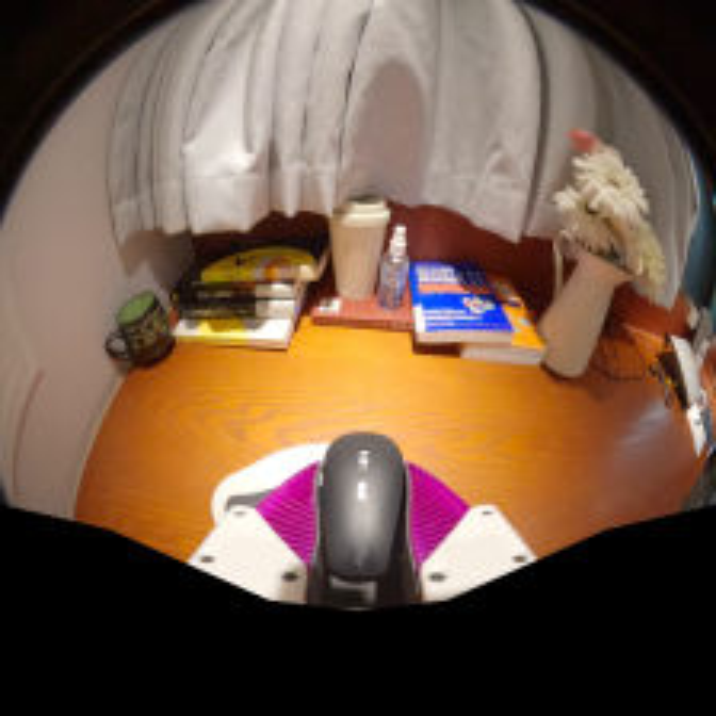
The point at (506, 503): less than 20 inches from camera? yes
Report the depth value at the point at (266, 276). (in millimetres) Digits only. 405
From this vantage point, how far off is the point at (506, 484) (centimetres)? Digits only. 27.0
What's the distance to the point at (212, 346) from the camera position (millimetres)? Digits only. 412
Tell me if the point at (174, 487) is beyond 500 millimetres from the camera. no
